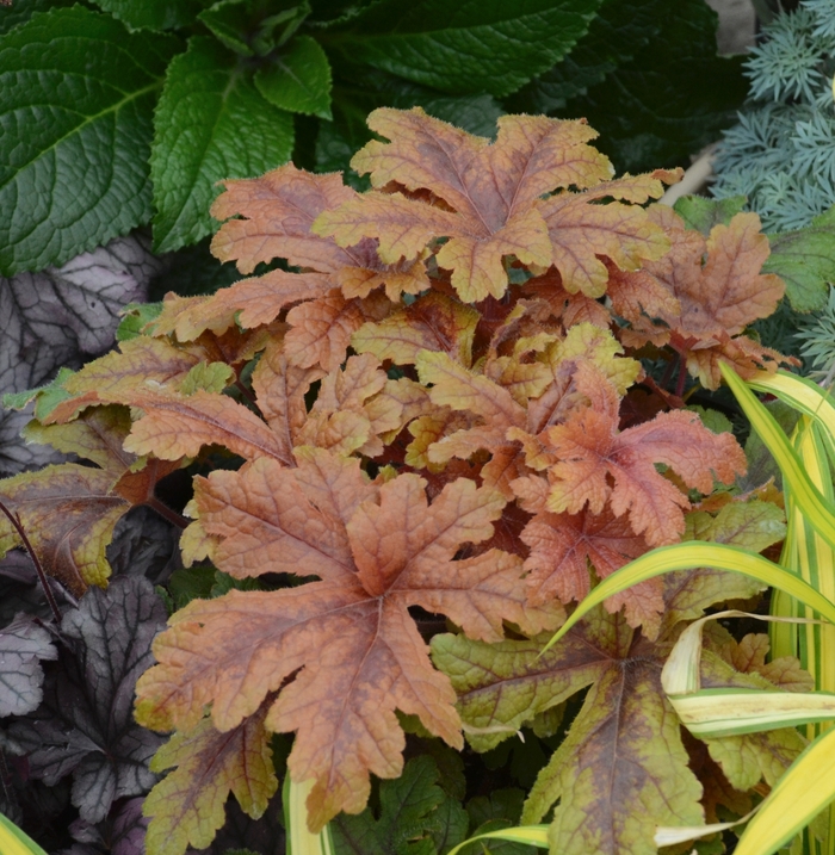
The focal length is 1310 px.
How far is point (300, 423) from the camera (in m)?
0.43
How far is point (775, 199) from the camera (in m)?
0.55
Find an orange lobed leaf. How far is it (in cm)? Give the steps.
Position in the image: (334, 617)
Edges: (159, 728), (495, 491)
Size in the image = sqrt((495 - 159)^2 + (728 - 491)^2) = 411 px
Physical size: about 11.8 cm
Depth = focal length * physical size / size in the image = 1310 * 11.8 / 411 = 37.6 cm
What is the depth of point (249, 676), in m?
0.36
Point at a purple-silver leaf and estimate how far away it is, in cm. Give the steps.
Position in the image: (98, 700)
Edges: (81, 817), (122, 576)
Size in the image = sqrt((122 - 81)^2 + (817 - 576)^2) = 244 px
Physical size: about 8.2 cm
Depth = focal length * physical size / size in the image = 1310 * 8.2 / 244 = 44.0 cm
